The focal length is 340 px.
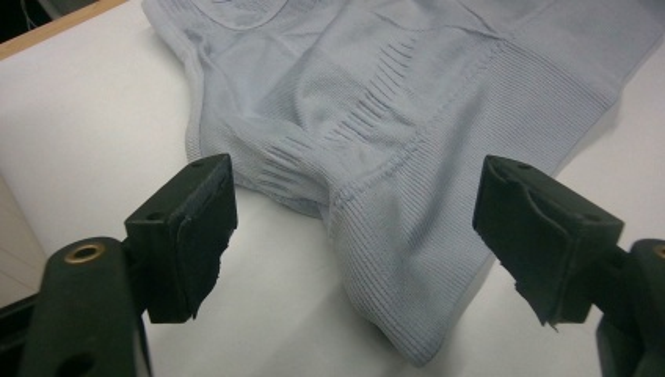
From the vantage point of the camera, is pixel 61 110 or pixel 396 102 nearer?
pixel 396 102

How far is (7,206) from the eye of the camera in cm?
16.5

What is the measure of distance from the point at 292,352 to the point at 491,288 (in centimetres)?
7.7

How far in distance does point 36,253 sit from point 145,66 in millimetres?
156

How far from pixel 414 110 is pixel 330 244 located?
84 millimetres

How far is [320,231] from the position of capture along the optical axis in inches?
5.91

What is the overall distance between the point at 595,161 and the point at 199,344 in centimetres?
18.8

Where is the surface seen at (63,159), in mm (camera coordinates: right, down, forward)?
(-158, -17, 199)

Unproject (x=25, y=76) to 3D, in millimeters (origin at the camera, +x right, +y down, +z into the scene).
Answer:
(-240, -88, 264)

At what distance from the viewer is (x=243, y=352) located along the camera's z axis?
0.12m

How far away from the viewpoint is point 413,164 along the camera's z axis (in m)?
0.16

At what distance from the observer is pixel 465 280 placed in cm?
13.0

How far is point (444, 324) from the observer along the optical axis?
11.9 centimetres

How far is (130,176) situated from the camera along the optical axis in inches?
7.24

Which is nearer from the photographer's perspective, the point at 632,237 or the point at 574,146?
the point at 632,237

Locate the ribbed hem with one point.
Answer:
(392, 259)

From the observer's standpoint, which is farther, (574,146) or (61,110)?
(61,110)

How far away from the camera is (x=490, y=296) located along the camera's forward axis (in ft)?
0.41
